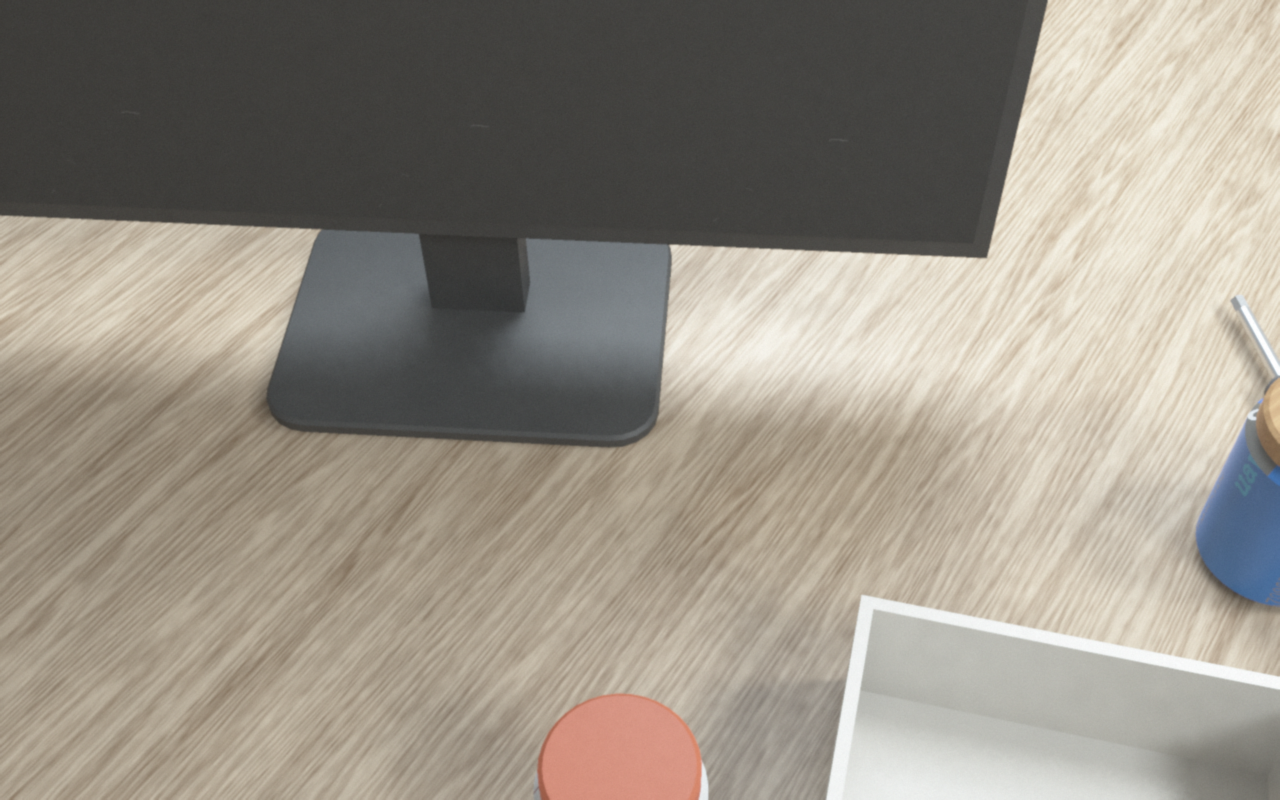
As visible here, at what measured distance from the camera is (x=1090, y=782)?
25.94 inches

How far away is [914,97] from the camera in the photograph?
694mm

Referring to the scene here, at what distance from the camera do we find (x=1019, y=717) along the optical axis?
0.675m

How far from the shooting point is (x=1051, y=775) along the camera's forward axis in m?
0.661

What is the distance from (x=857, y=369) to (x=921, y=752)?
239mm

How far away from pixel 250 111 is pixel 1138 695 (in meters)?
0.508

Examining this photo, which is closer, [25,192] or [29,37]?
[29,37]

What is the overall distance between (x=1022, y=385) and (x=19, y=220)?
2.051 feet

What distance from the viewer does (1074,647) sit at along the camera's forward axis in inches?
24.50

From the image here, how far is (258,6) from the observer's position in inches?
26.88

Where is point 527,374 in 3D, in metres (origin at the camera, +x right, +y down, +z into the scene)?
(-0.063, -0.014, 0.813)

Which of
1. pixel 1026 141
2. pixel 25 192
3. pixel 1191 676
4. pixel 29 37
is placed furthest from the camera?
pixel 1026 141

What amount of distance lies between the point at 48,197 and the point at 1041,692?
1.885 feet

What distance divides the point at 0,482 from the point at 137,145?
0.648 ft

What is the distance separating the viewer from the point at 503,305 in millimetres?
841

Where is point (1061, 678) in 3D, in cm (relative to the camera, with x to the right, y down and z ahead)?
(18.7, 12.3, 64.2)

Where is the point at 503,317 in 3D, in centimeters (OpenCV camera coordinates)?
(-7.9, -4.8, 84.2)

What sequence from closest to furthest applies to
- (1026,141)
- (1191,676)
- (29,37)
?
(1191,676)
(29,37)
(1026,141)

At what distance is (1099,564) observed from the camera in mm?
739

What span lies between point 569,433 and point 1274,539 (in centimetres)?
35.6

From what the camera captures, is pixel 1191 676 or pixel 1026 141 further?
pixel 1026 141

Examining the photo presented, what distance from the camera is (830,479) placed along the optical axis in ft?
2.545

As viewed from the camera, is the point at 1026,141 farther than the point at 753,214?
Yes
